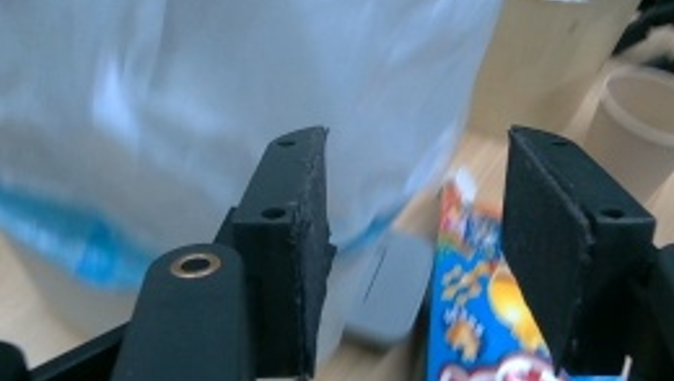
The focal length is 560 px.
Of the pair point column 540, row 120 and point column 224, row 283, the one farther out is point column 540, row 120.
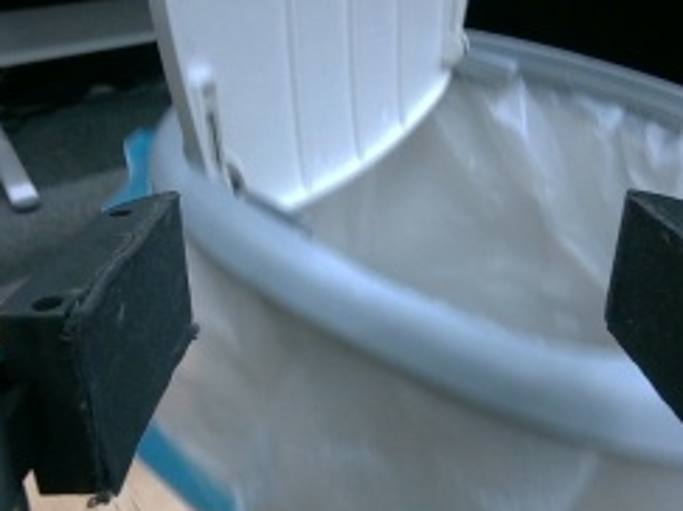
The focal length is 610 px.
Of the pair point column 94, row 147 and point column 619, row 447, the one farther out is point column 94, row 147.
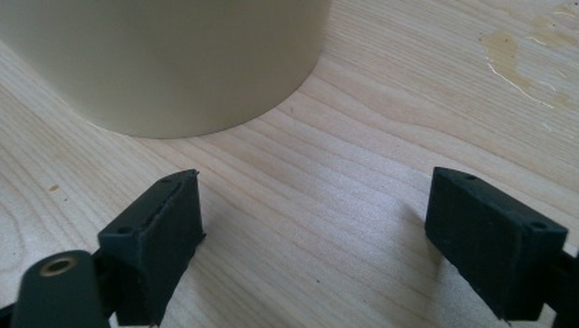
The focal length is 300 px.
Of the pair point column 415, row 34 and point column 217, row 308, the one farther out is point column 415, row 34.
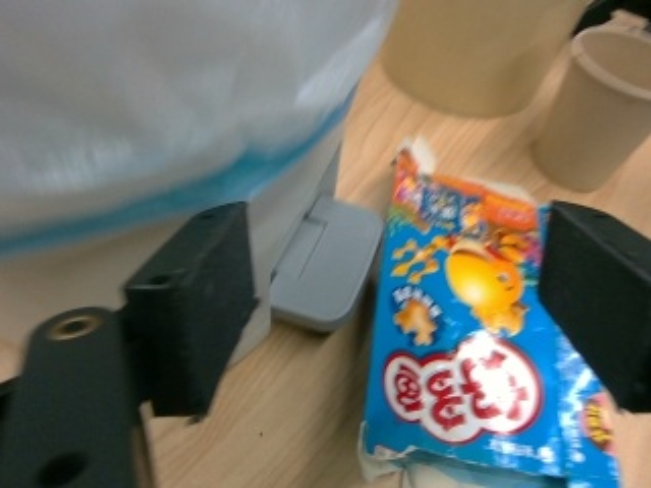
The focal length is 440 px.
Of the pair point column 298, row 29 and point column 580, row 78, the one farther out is point column 580, row 78.
